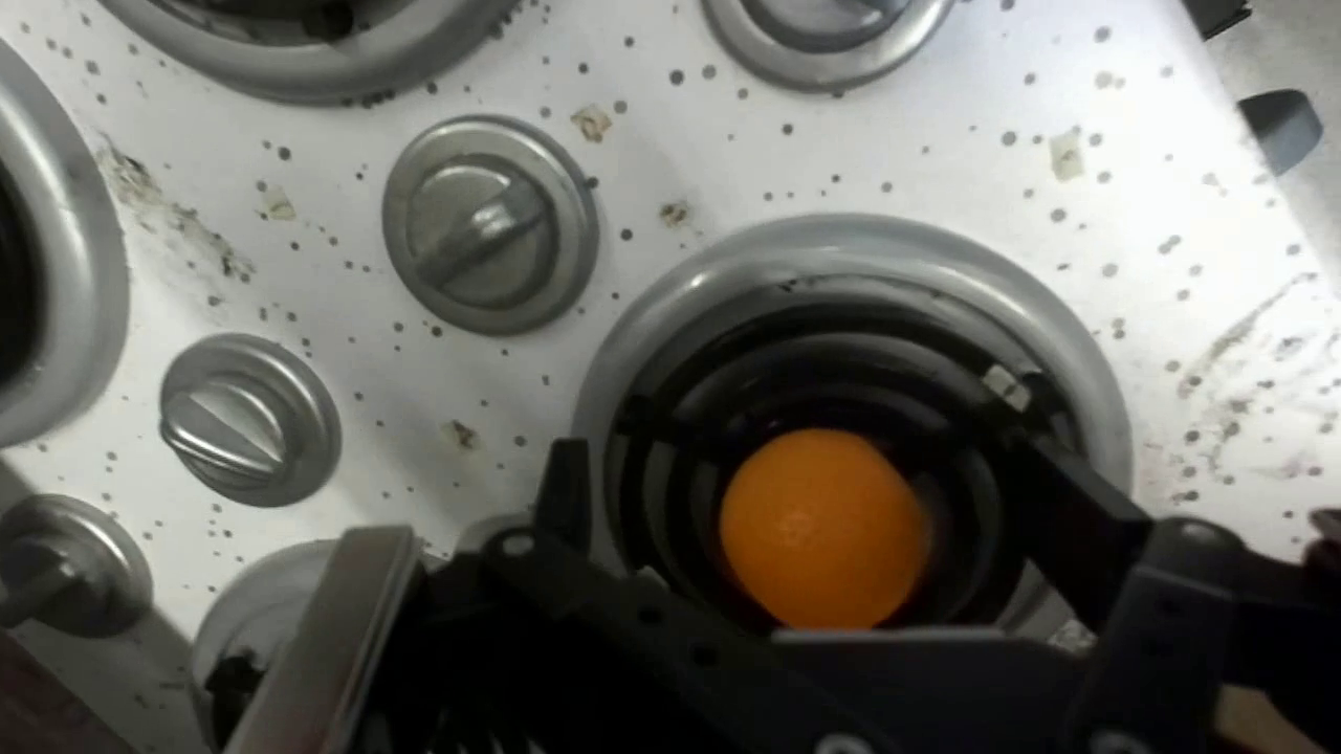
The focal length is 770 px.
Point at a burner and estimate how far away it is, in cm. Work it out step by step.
Location: (859, 326)
Endpoints: (576, 421), (1125, 429)
Size in the image = √((1125 - 576)² + (429 - 421)²) = 549 px
True size ≈ 13.2 cm
Distance from the camera = focal length × true size / size in the image = 770 × 13.2 / 549 = 18.5 cm
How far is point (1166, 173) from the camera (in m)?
0.167
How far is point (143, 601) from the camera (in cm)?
26.6
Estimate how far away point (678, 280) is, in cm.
18.9
